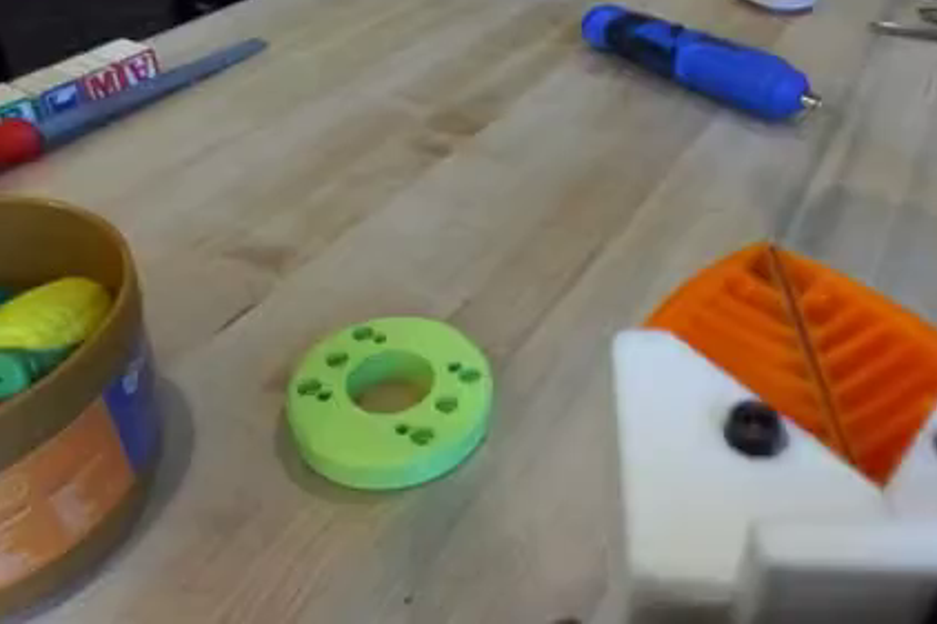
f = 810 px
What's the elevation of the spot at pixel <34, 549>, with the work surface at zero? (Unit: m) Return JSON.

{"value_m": 0.035}

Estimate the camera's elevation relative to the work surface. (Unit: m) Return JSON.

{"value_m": 0.286}

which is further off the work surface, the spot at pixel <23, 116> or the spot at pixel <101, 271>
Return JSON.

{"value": "spot at pixel <101, 271>"}

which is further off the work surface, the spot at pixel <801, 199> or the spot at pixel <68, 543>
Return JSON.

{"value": "spot at pixel <68, 543>"}

